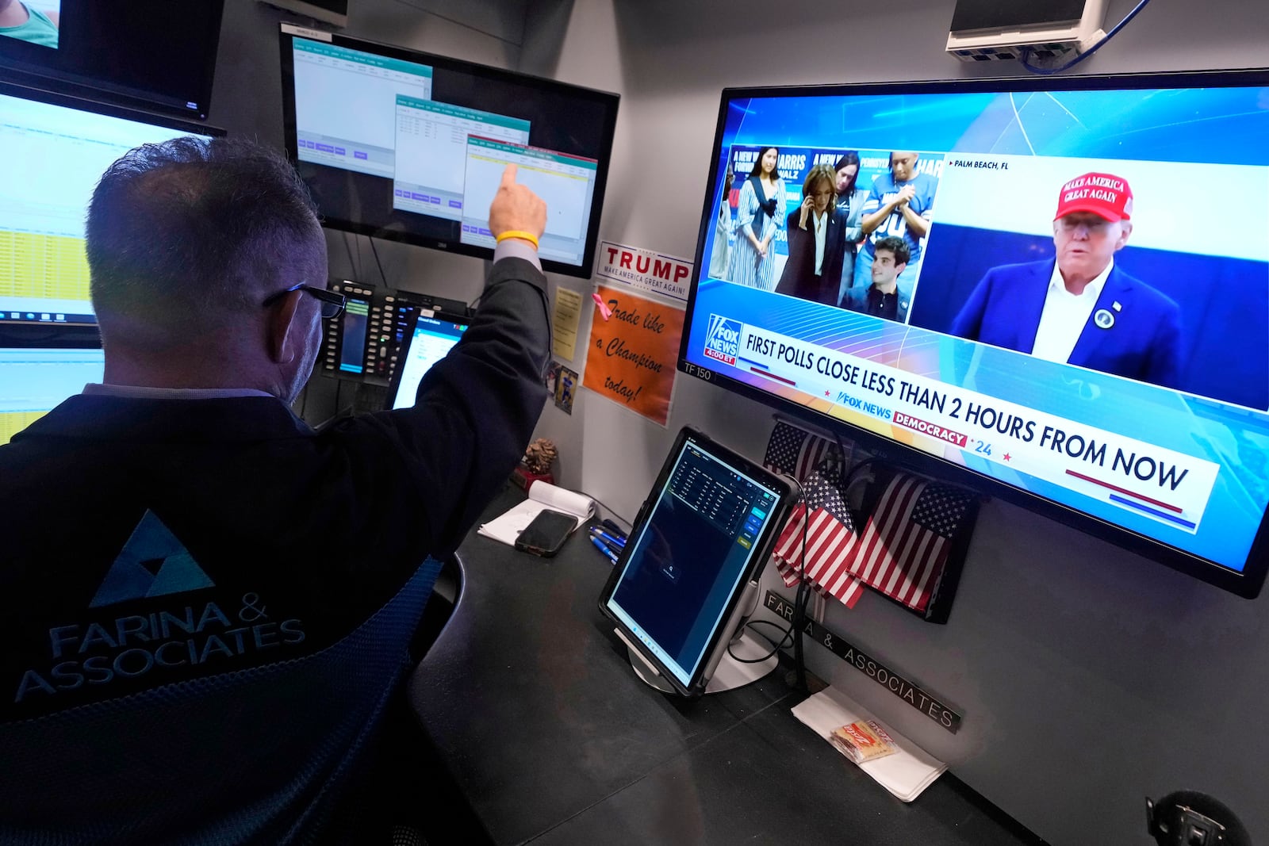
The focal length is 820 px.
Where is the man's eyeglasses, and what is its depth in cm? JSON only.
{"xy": [320, 293], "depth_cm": 75.4}
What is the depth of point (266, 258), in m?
0.709
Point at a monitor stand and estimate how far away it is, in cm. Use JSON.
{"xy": [723, 670], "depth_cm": 96.0}
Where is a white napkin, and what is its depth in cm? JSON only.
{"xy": [882, 769], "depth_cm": 85.2}
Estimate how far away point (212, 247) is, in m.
0.671
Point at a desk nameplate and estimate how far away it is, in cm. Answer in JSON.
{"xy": [869, 667], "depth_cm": 93.0}
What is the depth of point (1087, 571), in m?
0.763
